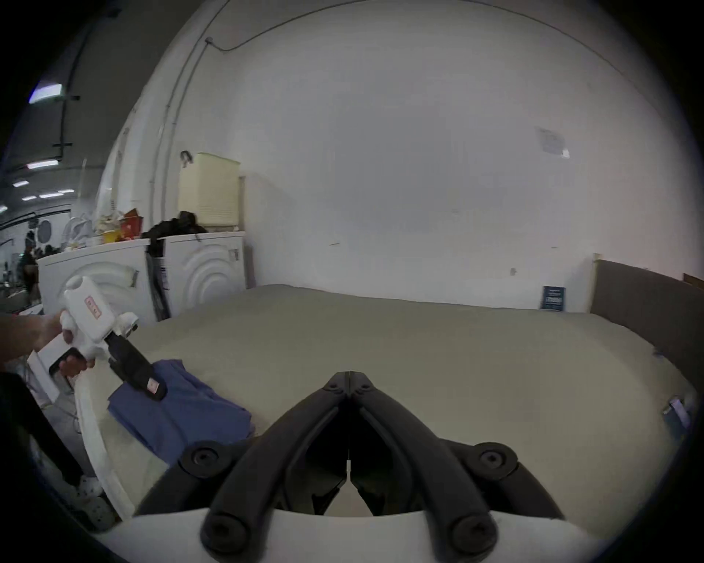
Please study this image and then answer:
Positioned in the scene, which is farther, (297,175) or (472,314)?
(297,175)

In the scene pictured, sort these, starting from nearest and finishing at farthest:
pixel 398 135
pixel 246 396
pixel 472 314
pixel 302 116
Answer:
pixel 246 396, pixel 472 314, pixel 398 135, pixel 302 116

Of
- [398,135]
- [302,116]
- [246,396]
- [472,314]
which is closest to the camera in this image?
[246,396]

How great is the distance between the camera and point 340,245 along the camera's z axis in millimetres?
1133

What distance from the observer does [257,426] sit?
0.266m

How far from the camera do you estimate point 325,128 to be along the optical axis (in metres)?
1.014

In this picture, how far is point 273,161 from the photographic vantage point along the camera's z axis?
3.802 feet

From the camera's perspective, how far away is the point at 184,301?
0.803m

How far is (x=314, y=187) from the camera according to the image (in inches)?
43.86

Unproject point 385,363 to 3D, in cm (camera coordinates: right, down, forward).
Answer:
(7.9, 19.5, 47.4)

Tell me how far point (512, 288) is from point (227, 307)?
1.399m

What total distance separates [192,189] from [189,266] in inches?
18.60

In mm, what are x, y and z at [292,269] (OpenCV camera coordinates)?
(-374, -78, 1259)

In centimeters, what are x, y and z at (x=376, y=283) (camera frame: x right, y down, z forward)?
(12.7, 0.6, 110.8)

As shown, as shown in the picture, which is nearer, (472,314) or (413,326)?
(413,326)

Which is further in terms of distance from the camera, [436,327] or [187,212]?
[187,212]

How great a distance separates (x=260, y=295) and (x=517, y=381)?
3.690 feet

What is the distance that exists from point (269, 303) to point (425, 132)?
1164mm

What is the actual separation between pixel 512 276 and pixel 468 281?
254mm

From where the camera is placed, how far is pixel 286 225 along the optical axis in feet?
3.991

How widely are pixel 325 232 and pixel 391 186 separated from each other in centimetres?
44.1

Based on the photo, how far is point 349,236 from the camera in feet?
3.628

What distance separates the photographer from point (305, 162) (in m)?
1.097
